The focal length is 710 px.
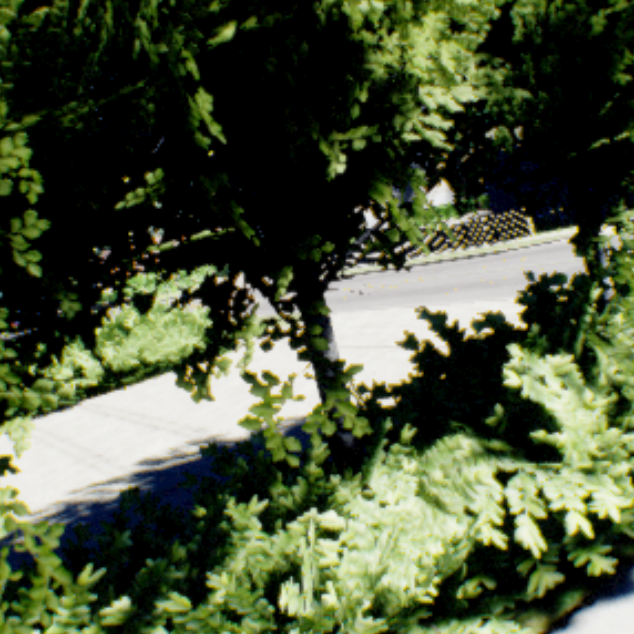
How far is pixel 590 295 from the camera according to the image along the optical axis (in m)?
4.56

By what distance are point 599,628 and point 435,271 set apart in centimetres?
2226

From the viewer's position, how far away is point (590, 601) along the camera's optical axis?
12.3 ft

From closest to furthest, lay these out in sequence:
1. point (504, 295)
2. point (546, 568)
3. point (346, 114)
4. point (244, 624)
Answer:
point (346, 114) < point (244, 624) < point (546, 568) < point (504, 295)

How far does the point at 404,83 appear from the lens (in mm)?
2820

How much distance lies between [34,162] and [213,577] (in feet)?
5.59

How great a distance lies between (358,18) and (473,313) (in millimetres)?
11175

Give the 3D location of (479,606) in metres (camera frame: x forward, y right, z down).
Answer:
(3.76, 0.82, 1.43)

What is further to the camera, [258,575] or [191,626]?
[258,575]

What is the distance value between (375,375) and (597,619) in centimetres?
715

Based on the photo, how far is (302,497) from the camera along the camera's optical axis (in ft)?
12.3

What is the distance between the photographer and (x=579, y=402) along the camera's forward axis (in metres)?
4.25

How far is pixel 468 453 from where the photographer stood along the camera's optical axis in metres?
4.09

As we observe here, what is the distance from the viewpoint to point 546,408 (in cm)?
424

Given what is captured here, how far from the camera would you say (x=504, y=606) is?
4082 millimetres

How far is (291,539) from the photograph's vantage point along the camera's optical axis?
336cm

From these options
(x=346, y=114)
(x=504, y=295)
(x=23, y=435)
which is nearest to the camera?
(x=23, y=435)

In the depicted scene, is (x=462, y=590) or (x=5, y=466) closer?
(x=5, y=466)

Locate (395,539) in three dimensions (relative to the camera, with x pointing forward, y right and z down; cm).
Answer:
(344, 37, 101)

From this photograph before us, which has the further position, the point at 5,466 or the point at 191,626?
the point at 191,626

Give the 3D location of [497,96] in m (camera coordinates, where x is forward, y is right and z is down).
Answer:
(3.33, 0.87, -1.07)

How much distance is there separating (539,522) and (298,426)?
508cm

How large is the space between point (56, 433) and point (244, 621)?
34.4 feet
